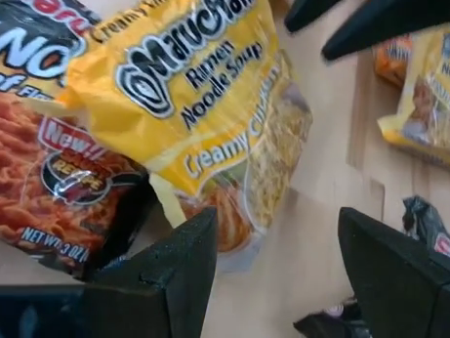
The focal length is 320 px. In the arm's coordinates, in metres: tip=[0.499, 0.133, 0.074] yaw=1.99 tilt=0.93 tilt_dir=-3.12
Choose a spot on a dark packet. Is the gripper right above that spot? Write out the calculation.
Dark packet: at (338, 322)
Spot straight below the gripper: (236, 243)
Error right in the picture: about 0.062 m
Error up in the picture: about -0.031 m
Picture right, in the arm's axes = (cos(yaw), sin(yaw)) = (cos(1.99), sin(1.99)) = (-0.407, 0.913)
Picture up, in the arm's axes = (-sin(yaw), cos(yaw)) = (-0.913, -0.407)
Move = error right * picture right + error up * picture up = 0.062 * (-0.407, 0.913) + (-0.031) * (-0.913, -0.407) = (0.003, 0.069) m
New position = tip + move = (0.499, 0.133) + (0.003, 0.069) = (0.502, 0.202) m
Length of the move = sqrt(0.003^2 + 0.069^2) = 0.069 m
Lined up (within 0.02 m)? 0.069 >= 0.02, so no
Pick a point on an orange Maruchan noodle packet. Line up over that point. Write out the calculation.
Orange Maruchan noodle packet: at (31, 181)
Spot straight below the gripper: (236, 243)
Error right in the picture: about -0.081 m
Error up in the picture: about 0.014 m
Picture right, in the arm's axes = (cos(yaw), sin(yaw)) = (cos(1.99), sin(1.99)) = (-0.407, 0.913)
Picture up, in the arm's axes = (-sin(yaw), cos(yaw)) = (-0.913, -0.407)
Move = error right * picture right + error up * picture up = -0.081 * (-0.407, 0.913) + 0.014 * (-0.913, -0.407) = (0.020, -0.080) m
New position = tip + move = (0.499, 0.133) + (0.020, -0.080) = (0.519, 0.053) m
Length of the move = sqrt(0.020^2 + (-0.080)^2) = 0.082 m
Lined up to begin with (within 0.02 m)? 0.082 >= 0.02, so no
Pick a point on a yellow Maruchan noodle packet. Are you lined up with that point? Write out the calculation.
Yellow Maruchan noodle packet: at (446, 124)
Spot straight below the gripper: (236, 243)
Error right in the picture: about 0.195 m
Error up in the picture: about 0.122 m
Picture right, in the arm's axes = (cos(yaw), sin(yaw)) = (cos(1.99), sin(1.99)) = (-0.407, 0.913)
Picture up, in the arm's axes = (-sin(yaw), cos(yaw)) = (-0.913, -0.407)
Move = error right * picture right + error up * picture up = 0.195 * (-0.407, 0.913) + 0.122 * (-0.913, -0.407) = (-0.191, 0.128) m
New position = tip + move = (0.499, 0.133) + (-0.191, 0.128) = (0.308, 0.261) m
Length of the move = sqrt((-0.191)^2 + 0.128^2) = 0.230 m
Lined up (within 0.02 m)? 0.230 >= 0.02, so no
